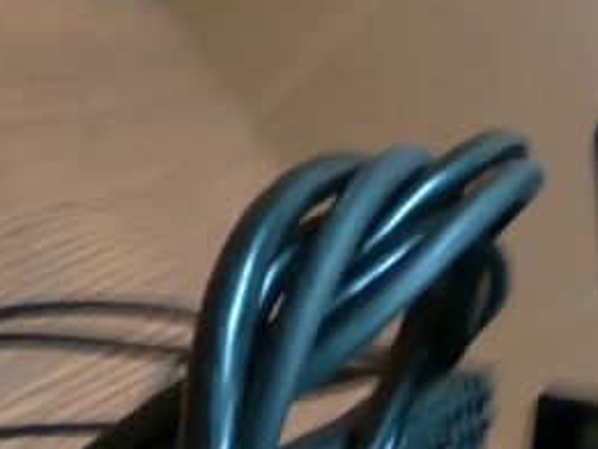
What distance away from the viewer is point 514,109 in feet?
2.555

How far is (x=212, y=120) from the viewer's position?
33.55 inches

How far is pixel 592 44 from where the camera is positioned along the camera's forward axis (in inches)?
29.02

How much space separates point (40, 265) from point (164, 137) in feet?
0.845

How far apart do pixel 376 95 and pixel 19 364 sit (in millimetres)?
504

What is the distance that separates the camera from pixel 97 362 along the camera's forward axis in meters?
0.530

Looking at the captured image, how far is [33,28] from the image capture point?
2.316 ft

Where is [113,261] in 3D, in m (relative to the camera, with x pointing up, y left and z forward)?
(-0.030, 0.153, 0.603)

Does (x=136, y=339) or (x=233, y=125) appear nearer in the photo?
(x=136, y=339)

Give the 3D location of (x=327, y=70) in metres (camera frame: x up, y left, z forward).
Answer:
(0.172, -0.030, 0.854)

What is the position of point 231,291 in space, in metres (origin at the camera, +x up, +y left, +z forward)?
(-0.008, 0.008, 0.088)

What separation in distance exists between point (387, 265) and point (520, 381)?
2.568 feet

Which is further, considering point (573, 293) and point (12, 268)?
point (573, 293)

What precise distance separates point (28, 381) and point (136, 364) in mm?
95

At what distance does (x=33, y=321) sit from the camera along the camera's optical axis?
50.7 cm

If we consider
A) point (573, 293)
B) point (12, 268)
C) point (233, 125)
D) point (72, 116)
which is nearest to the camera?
point (12, 268)

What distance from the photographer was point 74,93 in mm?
694

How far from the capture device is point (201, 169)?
775mm

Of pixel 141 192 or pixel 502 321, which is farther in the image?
pixel 502 321

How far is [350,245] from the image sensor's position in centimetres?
10.0

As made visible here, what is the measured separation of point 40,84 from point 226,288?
636mm

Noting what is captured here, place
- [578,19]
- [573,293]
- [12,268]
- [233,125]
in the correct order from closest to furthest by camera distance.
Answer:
[12,268] → [578,19] → [573,293] → [233,125]
